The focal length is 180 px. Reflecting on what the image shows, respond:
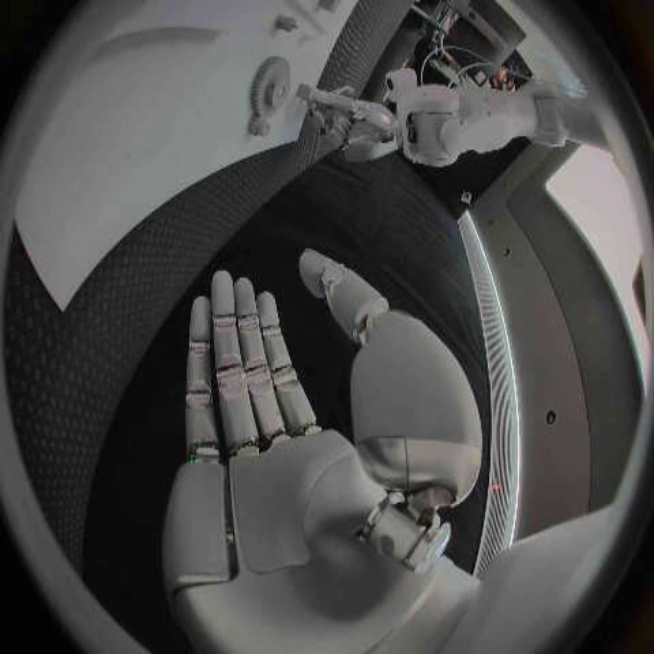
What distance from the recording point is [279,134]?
221mm

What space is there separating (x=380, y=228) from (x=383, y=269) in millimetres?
309

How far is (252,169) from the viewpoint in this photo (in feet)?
0.73

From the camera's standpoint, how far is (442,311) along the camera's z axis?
1.19m

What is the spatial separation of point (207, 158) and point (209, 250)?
0.12 m

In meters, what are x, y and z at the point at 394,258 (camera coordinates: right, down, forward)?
(0.479, -0.363, 1.119)

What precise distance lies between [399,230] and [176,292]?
1468mm

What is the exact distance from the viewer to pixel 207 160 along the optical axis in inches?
5.17

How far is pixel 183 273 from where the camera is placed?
19.0 centimetres

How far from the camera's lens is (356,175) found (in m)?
1.30

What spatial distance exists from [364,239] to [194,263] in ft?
3.27

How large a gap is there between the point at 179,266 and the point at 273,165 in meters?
0.22

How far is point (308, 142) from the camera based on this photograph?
346 millimetres

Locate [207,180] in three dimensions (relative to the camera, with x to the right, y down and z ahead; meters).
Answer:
(-0.125, -0.128, 0.152)

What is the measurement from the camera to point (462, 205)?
6.717 feet

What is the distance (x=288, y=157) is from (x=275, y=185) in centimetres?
5.5

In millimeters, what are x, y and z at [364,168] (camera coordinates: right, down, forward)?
(394, -1173, 1422)

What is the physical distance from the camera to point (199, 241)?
0.20 m
